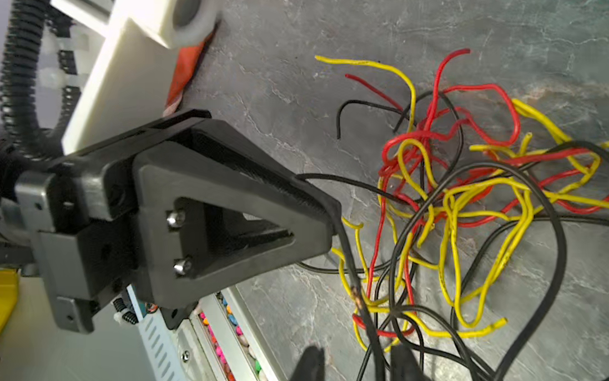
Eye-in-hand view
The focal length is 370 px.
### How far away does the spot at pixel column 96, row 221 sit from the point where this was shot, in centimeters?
About 15.4 centimeters.

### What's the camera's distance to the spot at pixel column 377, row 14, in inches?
It's roughly 12.2 inches from the lens.

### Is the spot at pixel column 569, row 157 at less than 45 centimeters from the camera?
Yes

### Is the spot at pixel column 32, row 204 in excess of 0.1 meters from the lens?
Yes

